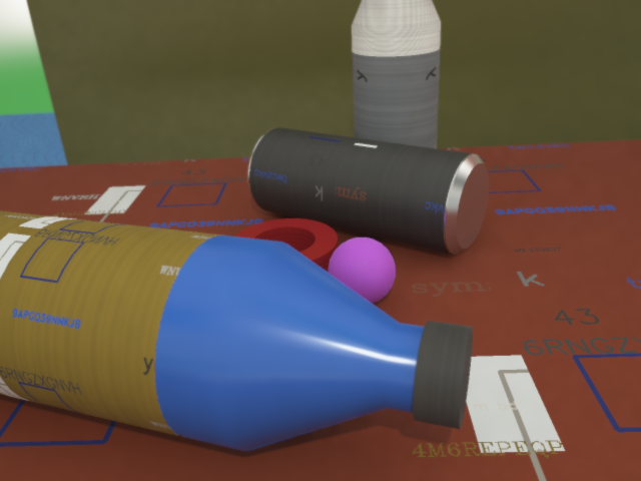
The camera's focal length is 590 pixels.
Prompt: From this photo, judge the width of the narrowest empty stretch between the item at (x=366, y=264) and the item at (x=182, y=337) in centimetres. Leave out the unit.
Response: 4

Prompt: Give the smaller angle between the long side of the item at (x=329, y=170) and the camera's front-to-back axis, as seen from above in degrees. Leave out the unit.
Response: 54

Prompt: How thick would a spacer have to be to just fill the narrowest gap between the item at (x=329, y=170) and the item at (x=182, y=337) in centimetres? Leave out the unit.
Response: 10

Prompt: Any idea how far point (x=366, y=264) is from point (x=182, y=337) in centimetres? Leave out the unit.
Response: 11

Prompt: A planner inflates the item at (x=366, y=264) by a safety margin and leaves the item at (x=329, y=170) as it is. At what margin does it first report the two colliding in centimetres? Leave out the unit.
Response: 3

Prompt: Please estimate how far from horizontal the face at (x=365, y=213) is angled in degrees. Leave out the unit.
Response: 81

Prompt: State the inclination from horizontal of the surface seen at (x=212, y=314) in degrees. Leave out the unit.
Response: 44

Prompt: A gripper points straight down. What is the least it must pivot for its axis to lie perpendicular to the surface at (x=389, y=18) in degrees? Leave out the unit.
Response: 65

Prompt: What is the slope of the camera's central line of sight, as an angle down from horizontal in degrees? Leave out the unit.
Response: 26

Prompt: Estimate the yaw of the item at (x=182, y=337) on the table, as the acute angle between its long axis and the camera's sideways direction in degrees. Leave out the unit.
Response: 19

